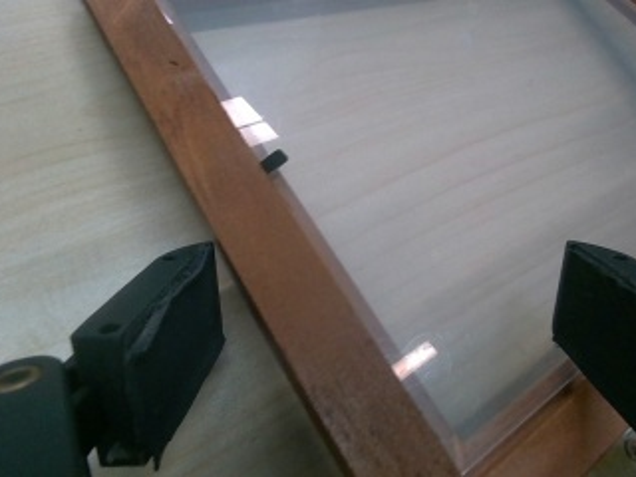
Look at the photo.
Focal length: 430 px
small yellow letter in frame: No
range the wooden rail at (263, 209) to the surface at (223, 418): 56 mm
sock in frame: No
distance camera to the pane at (440, 150): 165 mm
